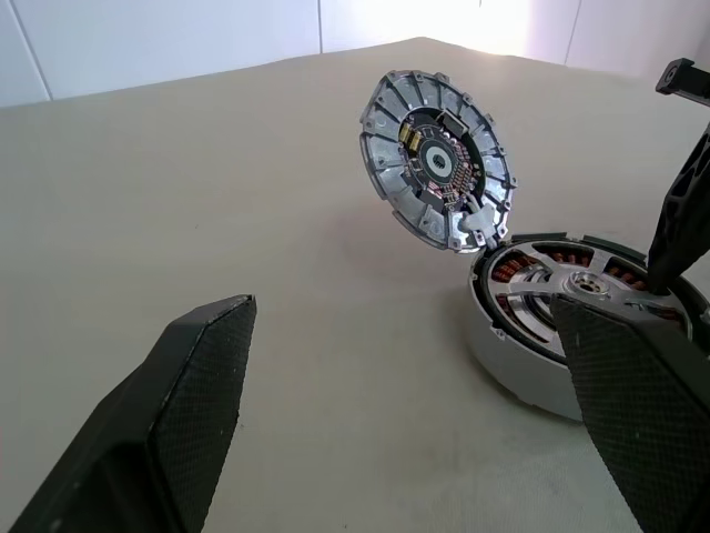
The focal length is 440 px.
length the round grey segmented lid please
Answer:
It's 3.4 inches long.
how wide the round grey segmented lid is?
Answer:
Around 2.4 inches across.
